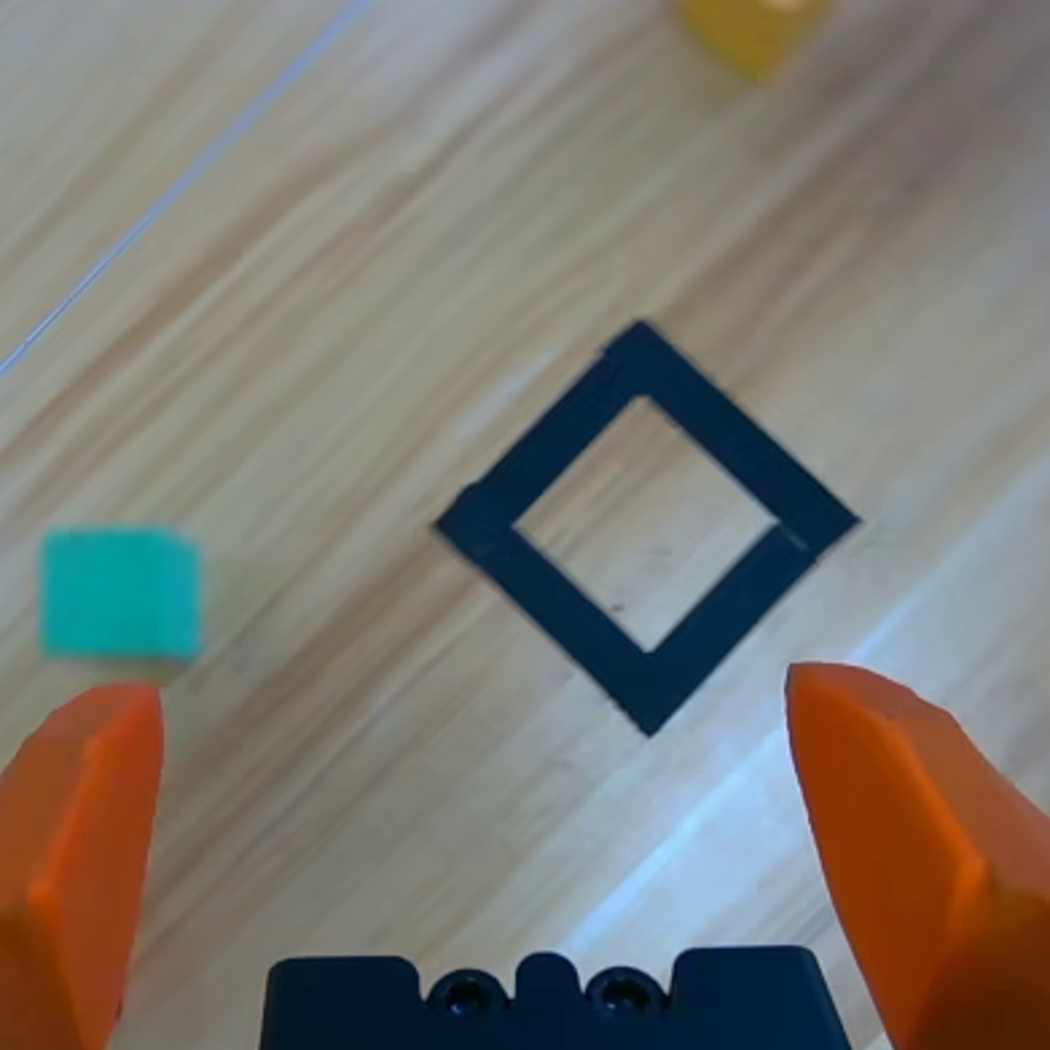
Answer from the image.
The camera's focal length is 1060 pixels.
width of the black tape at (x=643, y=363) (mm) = 100
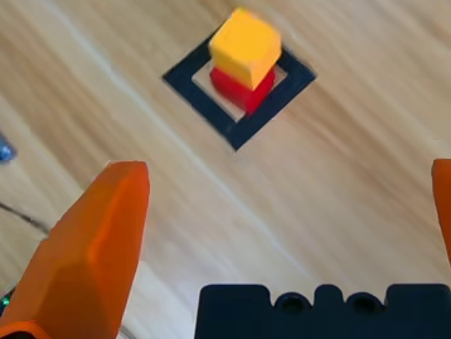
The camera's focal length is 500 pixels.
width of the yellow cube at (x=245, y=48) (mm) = 51
